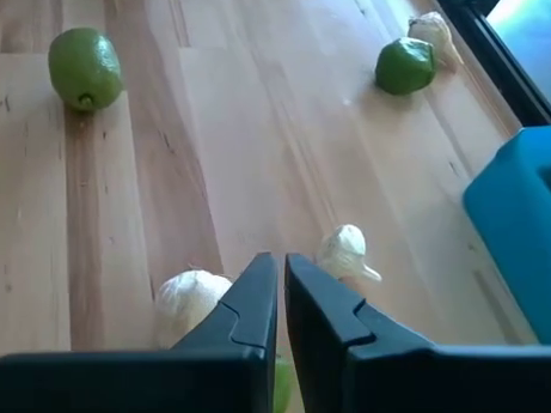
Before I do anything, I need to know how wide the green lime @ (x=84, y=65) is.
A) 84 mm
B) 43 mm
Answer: B)
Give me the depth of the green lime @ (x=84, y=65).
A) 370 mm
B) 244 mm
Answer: B)
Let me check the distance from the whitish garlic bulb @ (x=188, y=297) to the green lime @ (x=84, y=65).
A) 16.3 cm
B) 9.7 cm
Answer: A)
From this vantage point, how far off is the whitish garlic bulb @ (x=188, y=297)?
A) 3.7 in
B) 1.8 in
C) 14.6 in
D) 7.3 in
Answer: D)
